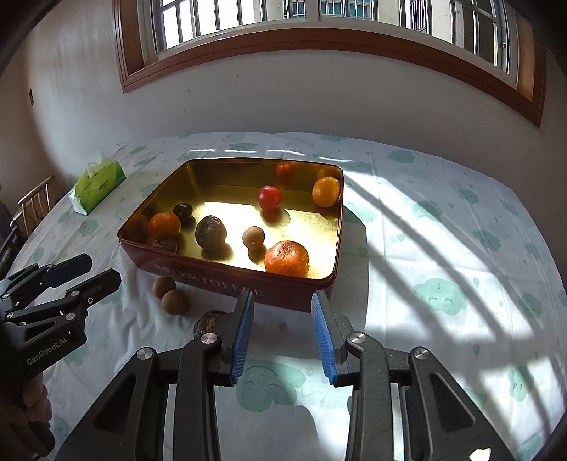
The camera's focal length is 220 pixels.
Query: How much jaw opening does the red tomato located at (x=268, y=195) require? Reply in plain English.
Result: About 2.9cm, judging by the image.
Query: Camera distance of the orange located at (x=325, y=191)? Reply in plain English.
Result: 25.9cm from the camera.
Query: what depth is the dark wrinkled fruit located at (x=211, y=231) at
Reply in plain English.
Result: The depth is 22.5cm.
